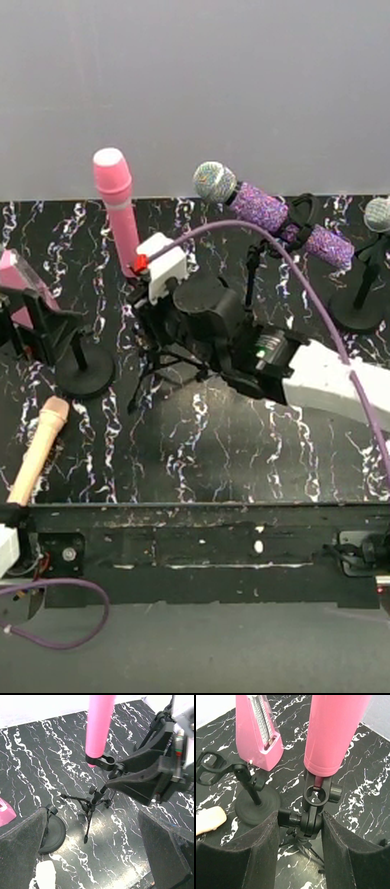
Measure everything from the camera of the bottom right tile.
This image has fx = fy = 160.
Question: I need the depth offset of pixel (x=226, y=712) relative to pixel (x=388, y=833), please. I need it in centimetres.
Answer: Roughly 16.1 centimeters.

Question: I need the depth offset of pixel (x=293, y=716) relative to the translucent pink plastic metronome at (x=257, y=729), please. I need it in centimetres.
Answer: Roughly 19.6 centimeters.

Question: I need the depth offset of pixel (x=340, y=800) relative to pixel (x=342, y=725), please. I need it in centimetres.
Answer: Roughly 33.0 centimeters.

